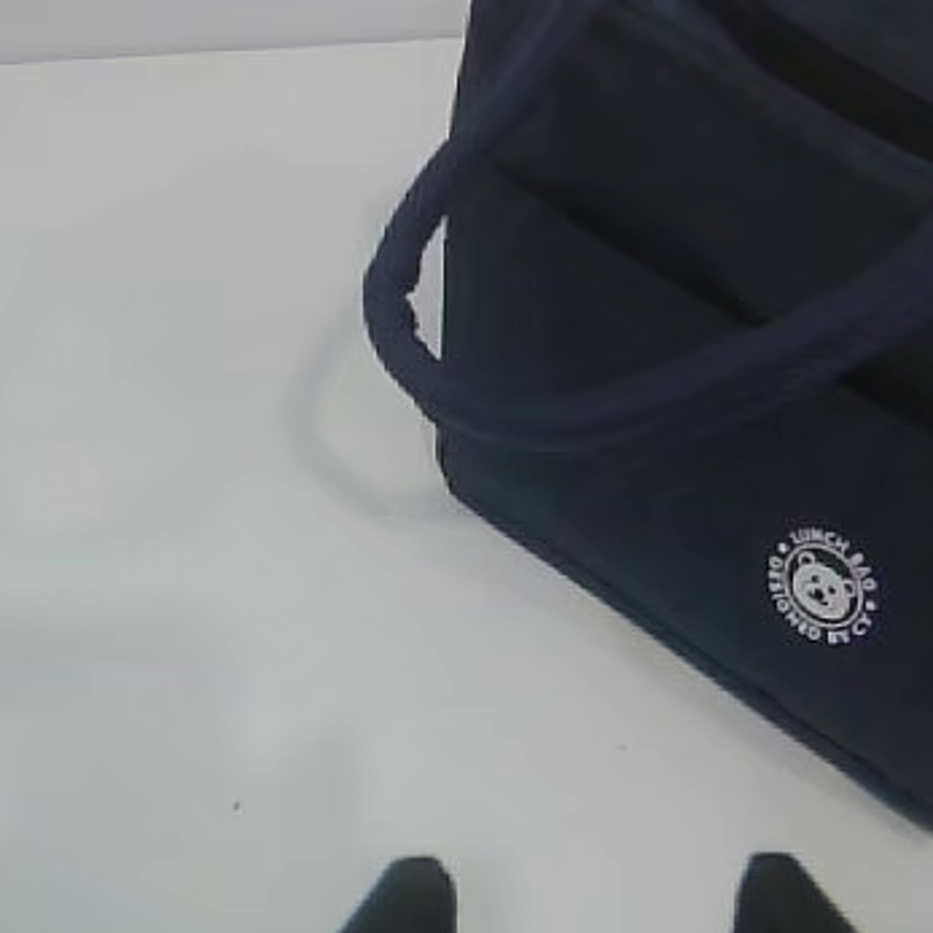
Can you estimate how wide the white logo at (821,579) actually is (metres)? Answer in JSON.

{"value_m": 0.036}

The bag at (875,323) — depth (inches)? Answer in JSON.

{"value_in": 11.9}

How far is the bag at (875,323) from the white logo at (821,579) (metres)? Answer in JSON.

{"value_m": 0.100}

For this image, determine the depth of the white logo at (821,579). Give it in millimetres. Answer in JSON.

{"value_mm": 385}

